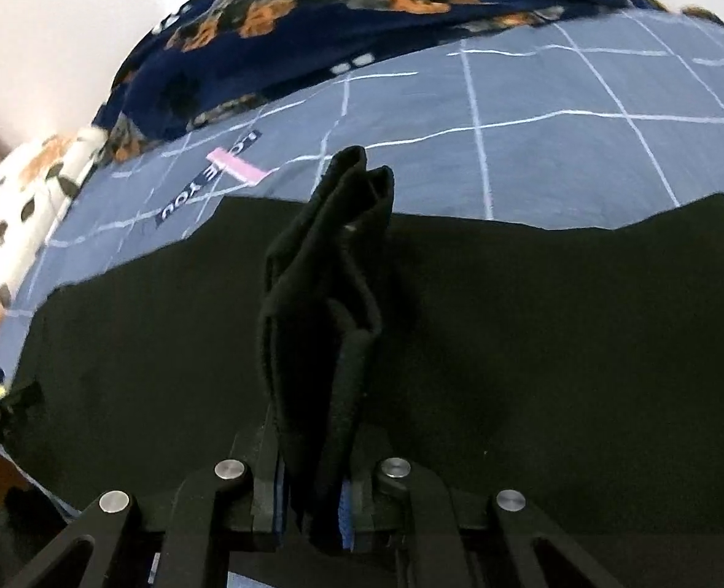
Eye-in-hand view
deeper object, point [207, 314] vs point [343, 58] ... point [343, 58]
point [596, 137] observed depth (mm) ... 212
distance camera to point [457, 372] (mm) ... 159
point [530, 124] depth value (mm) ... 239
